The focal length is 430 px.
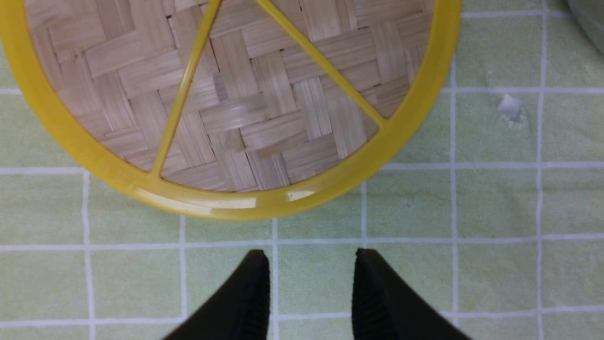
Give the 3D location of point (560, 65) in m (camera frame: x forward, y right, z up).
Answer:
(0.221, 0.133, 0.057)

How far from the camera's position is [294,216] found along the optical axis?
0.216 meters

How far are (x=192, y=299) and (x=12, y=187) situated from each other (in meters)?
0.103

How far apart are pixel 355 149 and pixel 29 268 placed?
17.0 centimetres

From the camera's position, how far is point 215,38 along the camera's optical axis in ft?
0.610

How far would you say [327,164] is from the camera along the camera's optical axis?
201mm

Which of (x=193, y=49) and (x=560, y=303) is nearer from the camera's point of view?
(x=193, y=49)

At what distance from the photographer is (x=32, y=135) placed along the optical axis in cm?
20.9

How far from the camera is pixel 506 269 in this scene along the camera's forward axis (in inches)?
8.86

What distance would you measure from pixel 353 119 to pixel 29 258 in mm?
172

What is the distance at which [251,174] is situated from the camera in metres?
0.198

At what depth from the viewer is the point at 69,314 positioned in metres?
0.212

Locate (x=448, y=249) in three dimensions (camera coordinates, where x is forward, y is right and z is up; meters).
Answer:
(0.222, 0.075, -0.039)

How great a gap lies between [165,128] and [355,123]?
0.284 ft

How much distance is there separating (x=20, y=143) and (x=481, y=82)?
23.1cm

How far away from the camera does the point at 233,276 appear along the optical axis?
0.097 meters

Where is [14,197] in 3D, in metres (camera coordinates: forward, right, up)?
(0.209, -0.141, -0.011)

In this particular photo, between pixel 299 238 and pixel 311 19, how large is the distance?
105 millimetres

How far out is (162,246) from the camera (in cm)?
21.4
